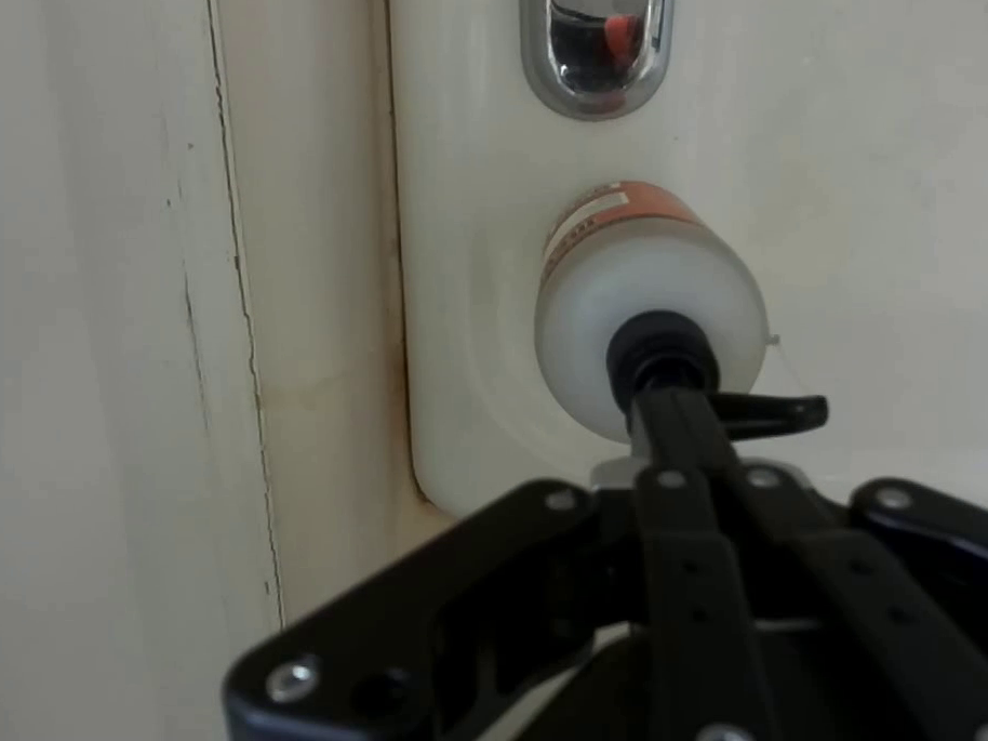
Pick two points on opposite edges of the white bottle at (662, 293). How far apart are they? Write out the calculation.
Actual size ≈ 5.9 cm
Edge pixels: (536, 346), (741, 260)
Size in the image = √((741 − 536)² + (346 − 260)²) = 222 px
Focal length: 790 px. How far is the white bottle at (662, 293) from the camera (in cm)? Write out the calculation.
Distance from the camera = focal length × actual size / size in the image = 790 × 5.9 / 222 = 21.0 cm
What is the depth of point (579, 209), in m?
0.291
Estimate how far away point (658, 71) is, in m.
0.305
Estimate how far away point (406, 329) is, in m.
0.346
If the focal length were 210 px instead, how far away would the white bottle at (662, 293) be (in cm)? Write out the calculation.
Distance from the camera = focal length × actual size / size in the image = 210 × 5.9 / 222 = 5.6 cm
